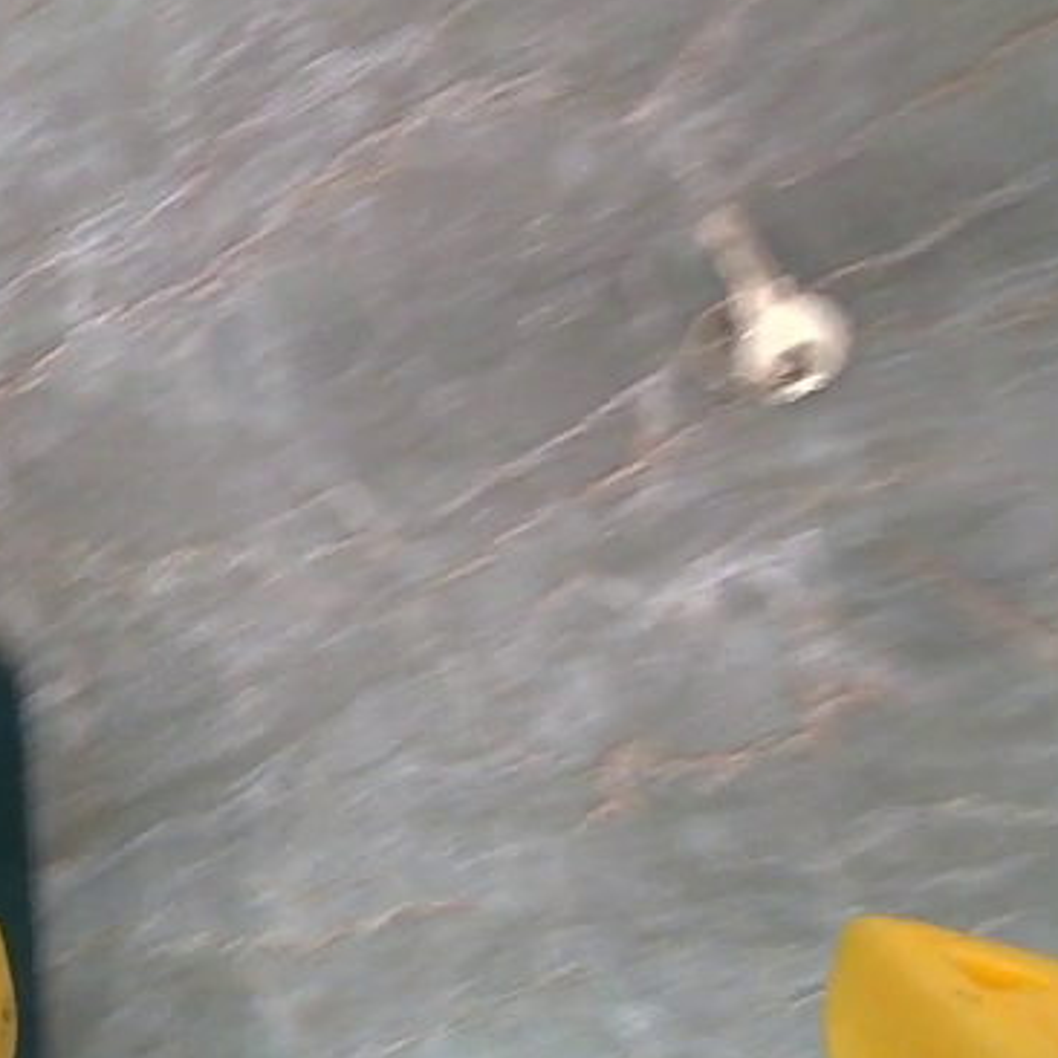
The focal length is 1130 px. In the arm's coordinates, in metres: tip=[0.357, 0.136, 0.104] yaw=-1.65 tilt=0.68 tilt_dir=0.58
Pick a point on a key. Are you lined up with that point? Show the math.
Key: at (773, 333)
Where the gripper would land if lowered vertically: (669, 810)
Offset right in the image ≈ 0.016 m
Offset up in the image ≈ 0.071 m
Image right, in the arm's axes = (cos(yaw), sin(yaw)) = (cos(-1.65), sin(-1.65)) = (-0.079, -0.997)
Image up, in the arm's axes = (-sin(yaw), cos(yaw)) = (0.997, -0.079)
Move = offset right × image right + offset up × image up = 0.016 × (-0.079, -0.997) + 0.071 × (0.997, -0.079) = (0.070, -0.022) m
New position = tip + move = (0.357, 0.136) + (0.070, -0.022) = (0.427, 0.114) m
Length of the move = √(0.070² + (-0.022)²) = 0.073 m
Lined up (within 0.02 m)? 0.073 ≥ 0.02, so no
